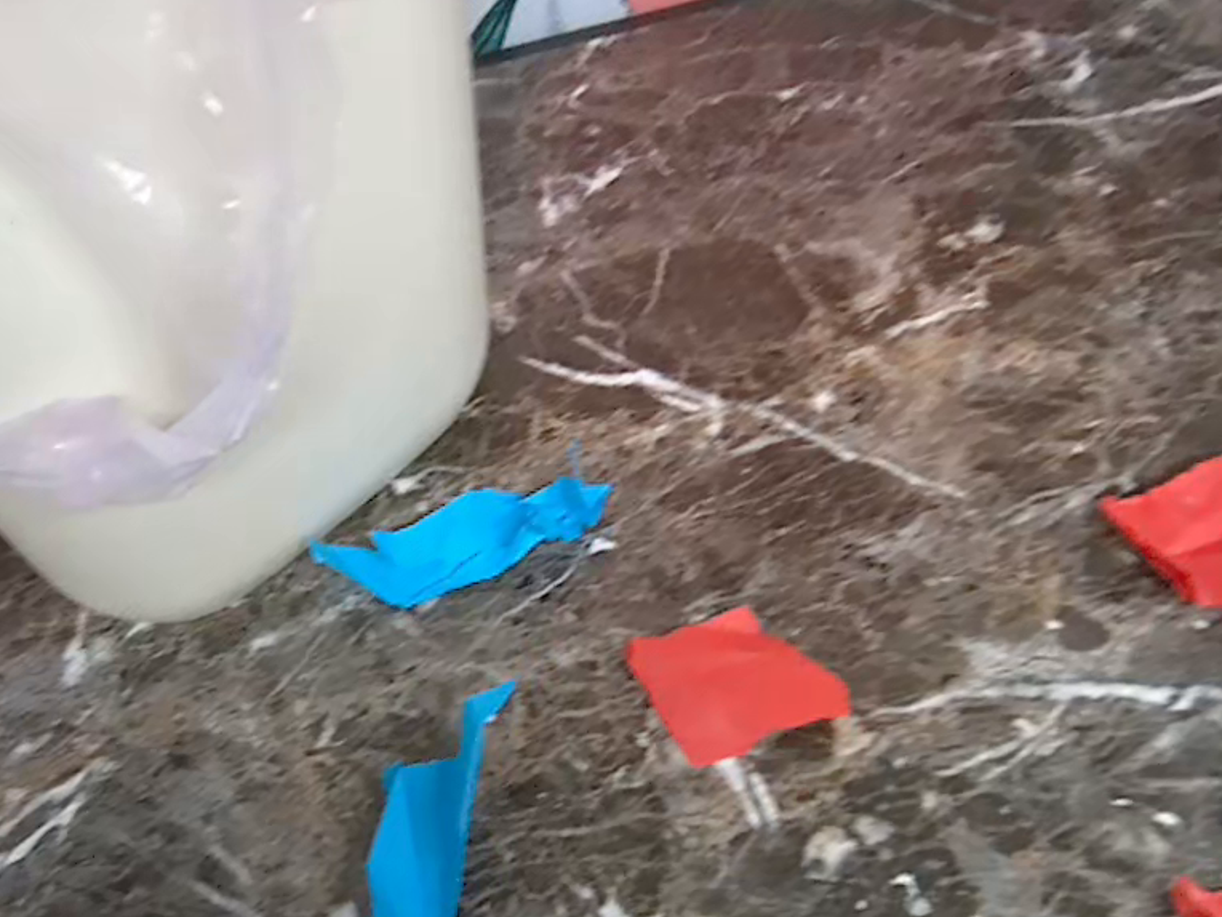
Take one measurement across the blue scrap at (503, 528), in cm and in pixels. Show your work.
Real size ≈ 9.1 cm
Edges: (353, 581), (610, 491)
Size in pixels = √((610 - 353)² + (581 - 491)²) = 272 px
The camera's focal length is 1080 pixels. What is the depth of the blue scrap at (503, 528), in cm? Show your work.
Depth = focal length × real size / size in pixels = 1080 × 9.1 / 272 = 36.1 cm
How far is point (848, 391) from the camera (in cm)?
40.1
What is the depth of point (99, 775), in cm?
34.3
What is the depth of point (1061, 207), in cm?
44.0
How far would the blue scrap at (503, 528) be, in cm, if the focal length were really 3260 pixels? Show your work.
Depth = focal length × real size / size in pixels = 3260 × 9.1 / 272 = 109.1 cm
